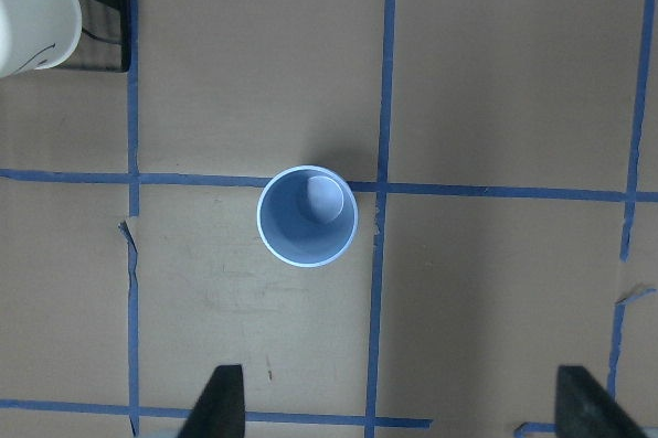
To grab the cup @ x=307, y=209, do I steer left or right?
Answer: left
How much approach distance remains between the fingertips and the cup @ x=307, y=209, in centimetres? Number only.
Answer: 34.1
